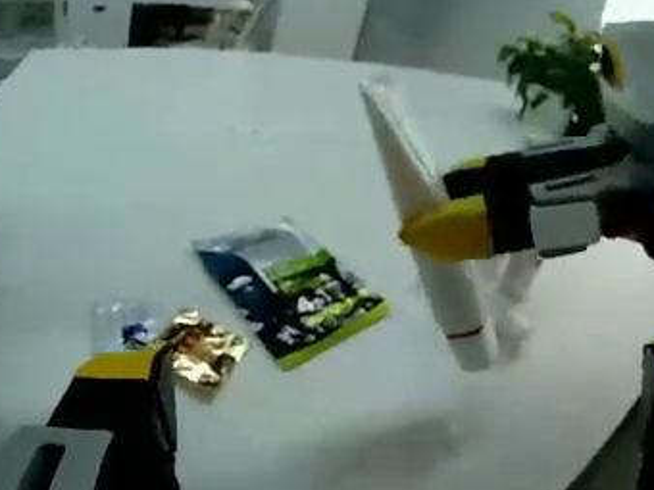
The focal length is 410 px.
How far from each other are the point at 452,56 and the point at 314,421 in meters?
3.256

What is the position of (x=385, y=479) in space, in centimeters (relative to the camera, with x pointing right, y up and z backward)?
(2.9, -15.4, -23.3)

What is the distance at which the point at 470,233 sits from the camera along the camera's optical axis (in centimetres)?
18.3

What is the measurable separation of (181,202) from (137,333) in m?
0.189

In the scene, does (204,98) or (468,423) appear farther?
(204,98)

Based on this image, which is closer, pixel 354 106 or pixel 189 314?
pixel 189 314

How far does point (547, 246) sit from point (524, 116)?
39.34 inches

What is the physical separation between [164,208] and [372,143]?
396mm

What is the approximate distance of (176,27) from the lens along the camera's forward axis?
2.775 m

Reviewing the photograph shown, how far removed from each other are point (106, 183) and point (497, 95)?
1378mm

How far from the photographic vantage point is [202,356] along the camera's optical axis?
286 millimetres

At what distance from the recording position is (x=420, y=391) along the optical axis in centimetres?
29.6

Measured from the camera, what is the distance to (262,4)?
64.92 inches

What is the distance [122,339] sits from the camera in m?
0.280

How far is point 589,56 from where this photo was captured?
83.9 centimetres

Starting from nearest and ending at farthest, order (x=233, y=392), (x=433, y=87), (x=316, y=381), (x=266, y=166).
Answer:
(x=233, y=392), (x=316, y=381), (x=266, y=166), (x=433, y=87)

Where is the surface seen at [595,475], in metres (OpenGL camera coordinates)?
(0.186, -0.192, -0.227)

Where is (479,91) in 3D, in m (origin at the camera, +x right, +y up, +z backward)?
(0.549, 0.554, -1.330)

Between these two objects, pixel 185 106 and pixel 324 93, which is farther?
pixel 324 93

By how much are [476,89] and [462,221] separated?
1.374m

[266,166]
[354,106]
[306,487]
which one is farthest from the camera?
[354,106]

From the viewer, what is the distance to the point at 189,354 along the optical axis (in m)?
0.285

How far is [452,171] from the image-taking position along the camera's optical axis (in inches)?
9.25
